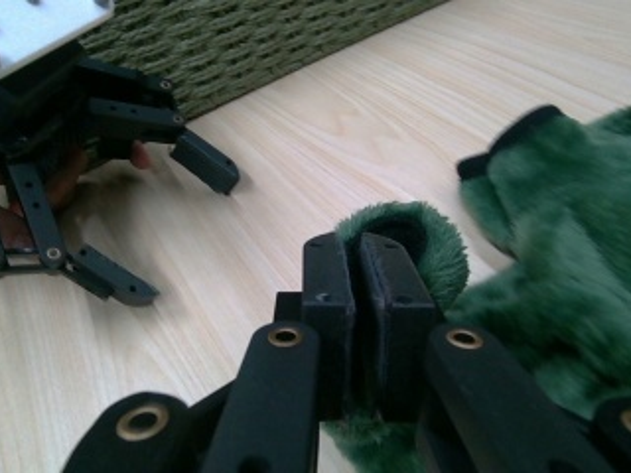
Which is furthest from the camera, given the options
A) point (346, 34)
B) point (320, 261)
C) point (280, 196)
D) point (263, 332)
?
point (346, 34)

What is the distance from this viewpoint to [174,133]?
24.2 centimetres

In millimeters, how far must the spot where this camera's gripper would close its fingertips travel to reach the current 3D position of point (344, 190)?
137

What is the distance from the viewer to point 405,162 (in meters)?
0.251

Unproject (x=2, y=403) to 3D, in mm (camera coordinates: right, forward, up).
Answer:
(-146, 196, -78)

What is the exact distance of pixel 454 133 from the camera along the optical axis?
260mm

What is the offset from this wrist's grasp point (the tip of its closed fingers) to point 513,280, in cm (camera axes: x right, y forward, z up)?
(7.0, 5.4, -1.1)

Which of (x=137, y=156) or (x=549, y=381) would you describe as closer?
(x=549, y=381)

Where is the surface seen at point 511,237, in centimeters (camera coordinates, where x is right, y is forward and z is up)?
(8.4, 18.4, 0.0)

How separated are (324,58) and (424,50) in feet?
0.256

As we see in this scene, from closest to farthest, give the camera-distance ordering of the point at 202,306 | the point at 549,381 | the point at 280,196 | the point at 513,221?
the point at 549,381
the point at 513,221
the point at 202,306
the point at 280,196

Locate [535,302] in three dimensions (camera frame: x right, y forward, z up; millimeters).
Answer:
(76, 150, -23)

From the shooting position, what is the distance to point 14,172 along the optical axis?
18.9 centimetres

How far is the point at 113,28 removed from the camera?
256 mm

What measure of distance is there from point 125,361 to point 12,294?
96 mm

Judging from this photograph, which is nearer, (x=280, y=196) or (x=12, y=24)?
(x=12, y=24)

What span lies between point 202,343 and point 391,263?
0.137 meters

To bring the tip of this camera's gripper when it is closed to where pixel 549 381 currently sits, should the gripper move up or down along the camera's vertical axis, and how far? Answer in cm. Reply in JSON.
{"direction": "down", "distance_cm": 4.0}

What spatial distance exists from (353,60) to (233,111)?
102mm

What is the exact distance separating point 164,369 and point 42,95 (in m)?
0.138

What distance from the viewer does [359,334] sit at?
86 millimetres

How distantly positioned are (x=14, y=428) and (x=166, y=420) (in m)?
0.184

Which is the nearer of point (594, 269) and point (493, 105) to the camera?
point (594, 269)

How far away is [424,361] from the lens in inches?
2.81

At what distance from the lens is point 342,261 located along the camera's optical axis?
91 mm

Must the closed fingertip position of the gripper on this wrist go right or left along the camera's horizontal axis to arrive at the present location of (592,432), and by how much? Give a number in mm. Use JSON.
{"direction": "right", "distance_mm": 30}

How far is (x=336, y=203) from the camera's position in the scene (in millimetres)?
240
